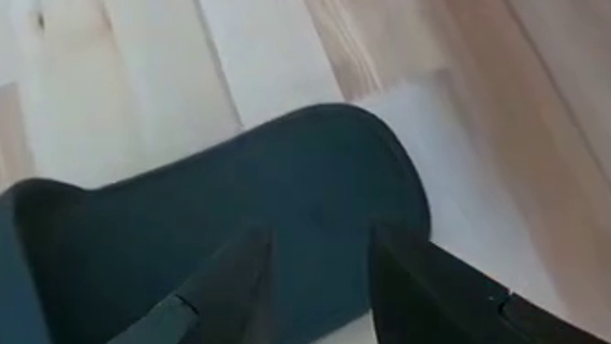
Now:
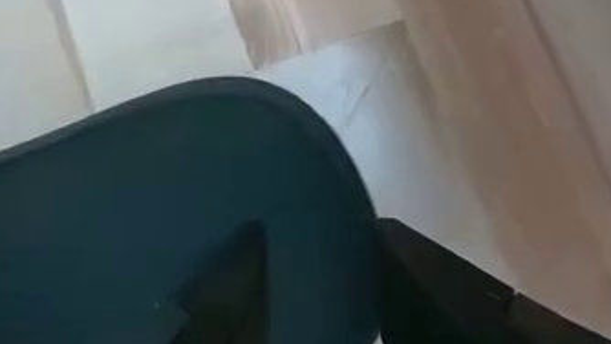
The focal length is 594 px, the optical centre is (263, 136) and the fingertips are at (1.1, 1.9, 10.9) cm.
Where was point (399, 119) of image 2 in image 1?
[446, 134]
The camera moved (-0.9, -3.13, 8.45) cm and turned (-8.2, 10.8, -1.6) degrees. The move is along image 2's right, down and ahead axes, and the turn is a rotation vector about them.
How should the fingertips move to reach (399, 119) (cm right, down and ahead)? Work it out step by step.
In image 1: (446, 134)
Lens distortion: small
Corrected for the turn = (446, 134) rotated by (8.2, -10.8, 1.6) degrees = (331, 53)
Disparity in x = 331 - 399 = -68 px
Pixels from centre = 331 - 263 = 68 px
Depth = (focal length * move right - pixels from centre * move ahead) / disparity = (594 * (-0.9) - 68 * 8.45) / (-68) = (-534.6 - 574.6) / (-68) = -1109.2 / (-68) = 16.3 cm
Right of the camera = (x - centre x) * depth / focal length = (399 - 263) * 16.3 / 594 = 3.7 cm
Down from the camera = (y - centre y) * depth / focal length = (119 - 136) * 16.3 / 594 = -0.5 cm
From the fingertips = (right, down, depth) - fingertips = (3.7, -0.5, 16.3) - (1.1, 1.9, 10.9) = (2.6, -2.4, 5.4) cm
Between the fingers? no
